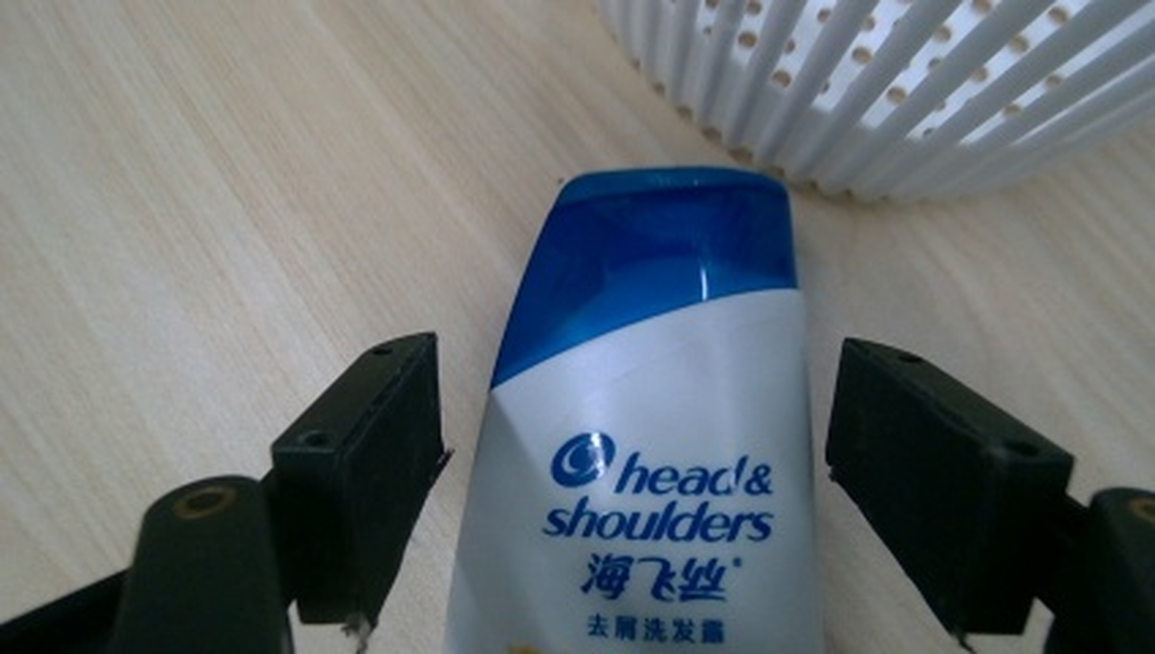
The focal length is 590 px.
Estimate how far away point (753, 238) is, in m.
0.097
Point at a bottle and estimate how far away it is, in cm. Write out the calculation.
Position in the image: (655, 461)
Edges: (486, 410), (807, 410)
Size in the image = 807 - 486 = 321 px
Real size ≈ 5.1 cm
Depth = focal length * real size / size in the image = 590 * 5.1 / 321 = 9.4 cm
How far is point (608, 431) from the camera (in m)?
0.089
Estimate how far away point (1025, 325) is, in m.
0.124
